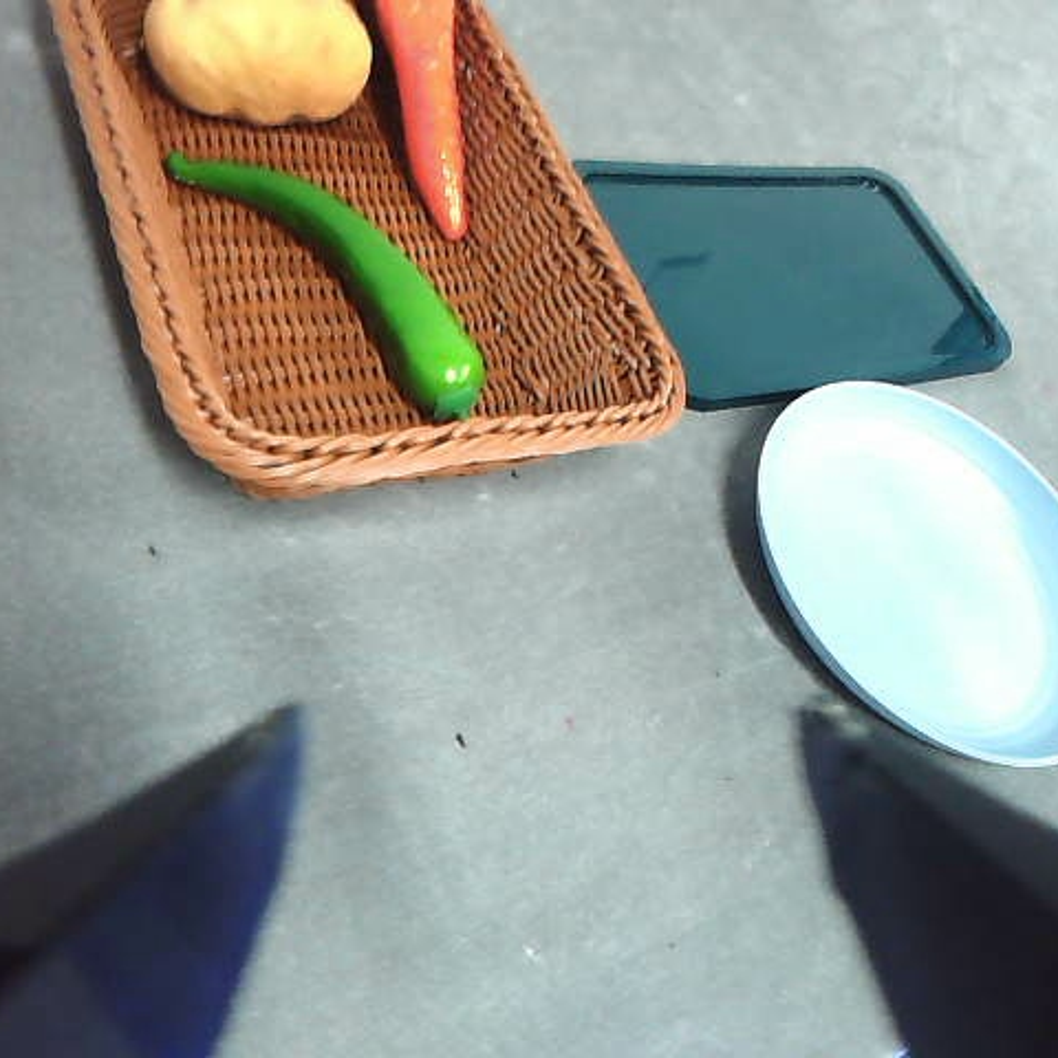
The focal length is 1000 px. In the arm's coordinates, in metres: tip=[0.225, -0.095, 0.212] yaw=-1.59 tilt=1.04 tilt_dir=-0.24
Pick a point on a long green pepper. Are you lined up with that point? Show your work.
Long green pepper: at (351, 261)
Going straight down, the gripper lands at: (316, 1027)
Error right in the image: about -0.031 m, ignoring height (the point only appears right of the landing spot because of the viewpoint)
Error up in the image: about 0.264 m
Image right, in the arm's axes = (cos(yaw), sin(yaw)) = (cos(-1.59), sin(-1.59)) = (-0.019, -1.000)
Image up, in the arm's axes = (-sin(yaw), cos(yaw)) = (1.000, -0.019)
Move = error right * image right + error up * image up = -0.031 * (-0.019, -1.000) + 0.264 * (1.000, -0.019) = (0.265, 0.026) m
Target = tip + move = (0.225, -0.095) + (0.265, 0.026) = (0.490, -0.069) m
Distance to move = sqrt(0.265^2 + 0.026^2) = 0.266 m
Lined up (within 0.02 m)? 0.266 >= 0.02, so no
